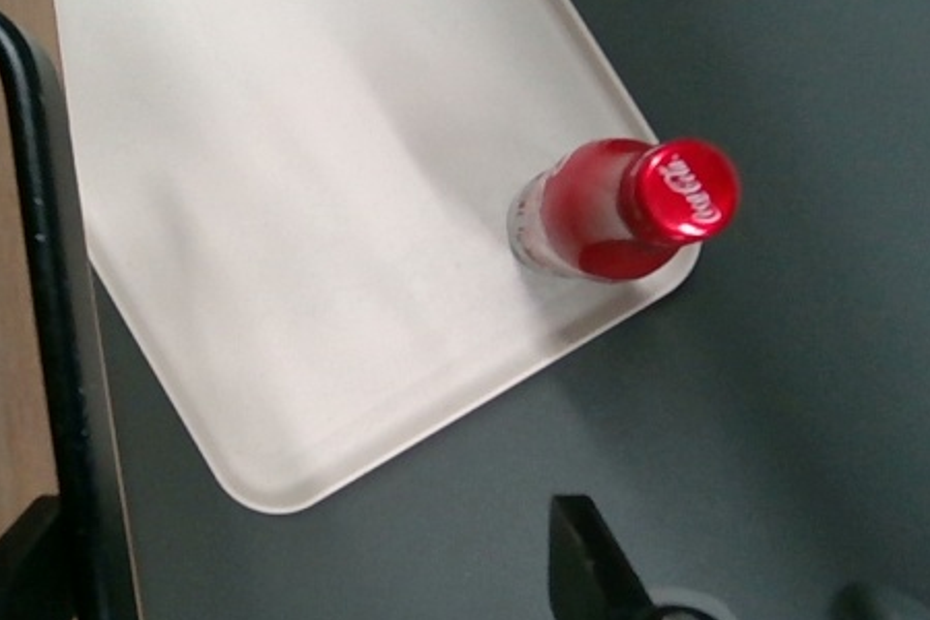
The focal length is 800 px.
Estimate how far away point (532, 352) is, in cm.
40.1
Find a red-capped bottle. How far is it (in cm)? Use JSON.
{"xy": [625, 215], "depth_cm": 22.8}
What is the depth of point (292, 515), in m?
0.404
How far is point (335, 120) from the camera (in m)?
0.409
